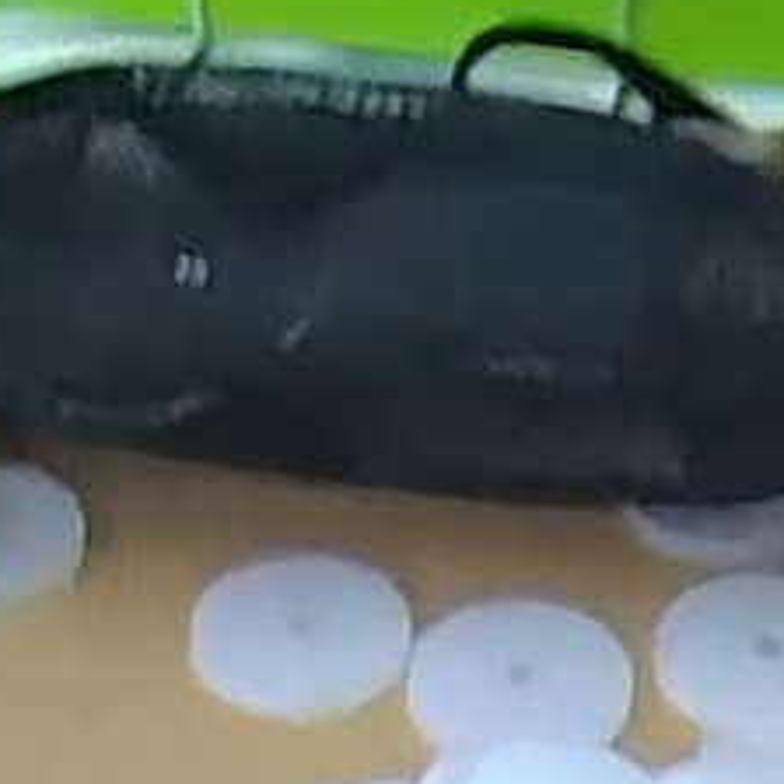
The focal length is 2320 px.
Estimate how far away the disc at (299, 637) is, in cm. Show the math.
Edge pixels: (188, 637), (412, 637)
True size ≈ 5.2 cm
Apparent size = 412 - 188 = 224 px
Distance from the camera = focal length · true size / apparent size = 2320 · 5.2 / 224 = 53.9 cm
